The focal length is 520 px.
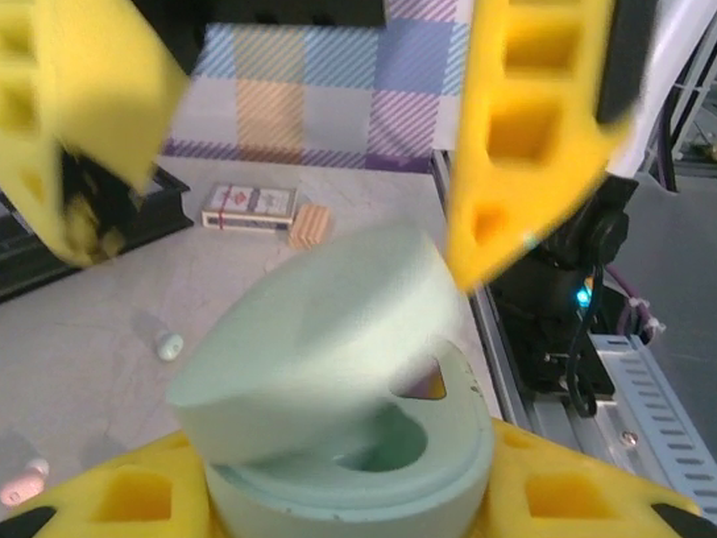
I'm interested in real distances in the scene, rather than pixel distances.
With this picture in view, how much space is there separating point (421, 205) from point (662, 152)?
0.336 m

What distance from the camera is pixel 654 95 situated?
1.049 feet

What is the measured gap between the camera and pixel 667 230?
1.932 feet

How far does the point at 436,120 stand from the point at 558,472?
2.156 ft

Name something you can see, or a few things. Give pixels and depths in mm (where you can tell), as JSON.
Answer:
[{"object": "small card box", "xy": [249, 205], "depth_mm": 514}, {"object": "mint earbud", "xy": [170, 346], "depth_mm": 368}, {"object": "mint green charging case", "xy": [342, 426]}, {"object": "pink earbud", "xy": [23, 481], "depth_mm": 280}]

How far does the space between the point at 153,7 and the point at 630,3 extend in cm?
9.9

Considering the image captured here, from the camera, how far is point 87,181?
3.84 inches

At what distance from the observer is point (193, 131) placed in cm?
68.6

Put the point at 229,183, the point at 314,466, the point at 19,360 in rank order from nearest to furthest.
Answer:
the point at 314,466
the point at 19,360
the point at 229,183

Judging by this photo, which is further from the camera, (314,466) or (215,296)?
(215,296)

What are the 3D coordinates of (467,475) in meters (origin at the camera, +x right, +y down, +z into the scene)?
(0.013, 0.024, 0.061)

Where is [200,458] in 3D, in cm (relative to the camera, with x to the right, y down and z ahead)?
(-2.2, 2.6, 7.2)

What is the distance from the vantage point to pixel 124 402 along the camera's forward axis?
34.0 centimetres

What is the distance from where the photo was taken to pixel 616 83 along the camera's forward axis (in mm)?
74

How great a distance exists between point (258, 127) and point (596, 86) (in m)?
0.652

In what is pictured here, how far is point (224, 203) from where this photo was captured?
512 millimetres

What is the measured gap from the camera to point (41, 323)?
388 millimetres

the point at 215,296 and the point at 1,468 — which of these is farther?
the point at 215,296
